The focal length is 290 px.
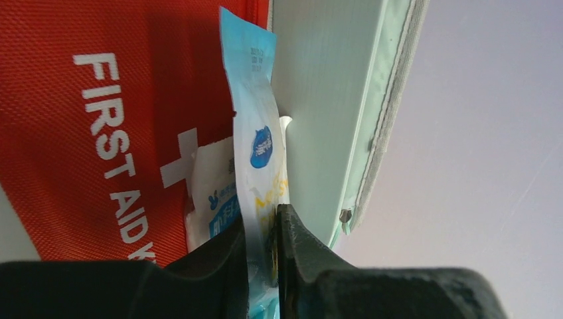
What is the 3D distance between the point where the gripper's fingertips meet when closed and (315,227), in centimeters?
8.8

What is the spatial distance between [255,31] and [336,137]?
0.287 feet

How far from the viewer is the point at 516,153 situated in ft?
1.291

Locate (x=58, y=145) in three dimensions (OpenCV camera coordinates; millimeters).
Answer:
(-75, -6, 93)

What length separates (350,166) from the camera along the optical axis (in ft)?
0.628

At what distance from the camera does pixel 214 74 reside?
0.142 metres

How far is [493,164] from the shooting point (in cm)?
41.3

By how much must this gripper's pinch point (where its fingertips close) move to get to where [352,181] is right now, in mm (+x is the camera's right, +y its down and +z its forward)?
(56, -11, 56)

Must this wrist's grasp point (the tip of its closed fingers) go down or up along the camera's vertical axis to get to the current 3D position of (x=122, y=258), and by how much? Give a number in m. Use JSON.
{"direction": "down", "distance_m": 0.020}

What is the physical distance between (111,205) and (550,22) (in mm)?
475

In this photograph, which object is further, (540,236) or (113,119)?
(540,236)

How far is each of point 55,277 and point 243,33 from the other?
0.105 meters

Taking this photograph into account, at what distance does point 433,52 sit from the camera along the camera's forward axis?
1.326 feet

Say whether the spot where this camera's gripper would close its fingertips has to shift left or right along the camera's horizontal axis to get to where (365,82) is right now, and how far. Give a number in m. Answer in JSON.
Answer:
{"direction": "right", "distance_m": 0.052}

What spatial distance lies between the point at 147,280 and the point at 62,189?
88 millimetres

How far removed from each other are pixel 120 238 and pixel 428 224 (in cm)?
50.2

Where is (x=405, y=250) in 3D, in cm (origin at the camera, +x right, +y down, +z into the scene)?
(22.8, 16.7, 54.1)

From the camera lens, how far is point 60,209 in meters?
0.101

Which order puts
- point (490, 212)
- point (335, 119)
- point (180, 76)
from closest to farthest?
point (180, 76), point (335, 119), point (490, 212)

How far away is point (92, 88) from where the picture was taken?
0.094 metres

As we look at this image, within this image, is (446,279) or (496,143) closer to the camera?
(446,279)

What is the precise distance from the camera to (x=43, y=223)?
9.9 centimetres

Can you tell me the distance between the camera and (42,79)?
0.083m

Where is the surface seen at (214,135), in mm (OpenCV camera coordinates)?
(-39, -15, 159)

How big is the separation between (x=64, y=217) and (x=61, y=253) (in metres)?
0.016

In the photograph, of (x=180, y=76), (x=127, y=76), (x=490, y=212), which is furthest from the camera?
(x=490, y=212)

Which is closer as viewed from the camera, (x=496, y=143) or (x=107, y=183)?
(x=107, y=183)
